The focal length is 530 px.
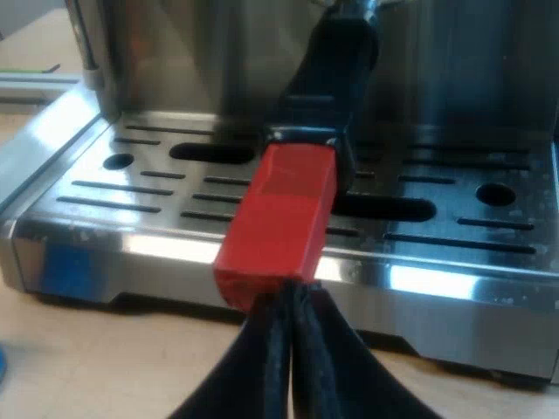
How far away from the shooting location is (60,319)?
12.61 inches

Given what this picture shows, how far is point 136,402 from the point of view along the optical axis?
0.270 m

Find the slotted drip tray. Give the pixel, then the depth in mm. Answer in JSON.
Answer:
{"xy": [131, 175], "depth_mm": 327}

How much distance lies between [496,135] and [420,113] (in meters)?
0.045

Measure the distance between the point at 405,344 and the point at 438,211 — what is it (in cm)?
7.2

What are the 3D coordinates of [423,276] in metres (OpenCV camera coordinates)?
(0.061, 0.026, 0.241)

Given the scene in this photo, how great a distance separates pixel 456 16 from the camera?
0.927ft

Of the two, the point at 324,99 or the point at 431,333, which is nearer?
the point at 324,99

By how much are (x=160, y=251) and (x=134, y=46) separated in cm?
14.7

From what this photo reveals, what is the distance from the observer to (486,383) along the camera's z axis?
0.852 ft

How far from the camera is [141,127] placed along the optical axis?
1.204ft

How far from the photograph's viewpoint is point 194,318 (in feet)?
1.015

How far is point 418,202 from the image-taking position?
27.9 cm

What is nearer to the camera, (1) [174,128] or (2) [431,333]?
(2) [431,333]

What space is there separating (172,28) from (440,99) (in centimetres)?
16.8

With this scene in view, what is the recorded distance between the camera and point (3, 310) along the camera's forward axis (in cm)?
33.1

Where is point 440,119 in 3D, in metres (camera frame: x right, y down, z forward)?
(0.092, -0.060, 0.320)

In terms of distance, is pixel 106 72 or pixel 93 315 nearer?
pixel 93 315
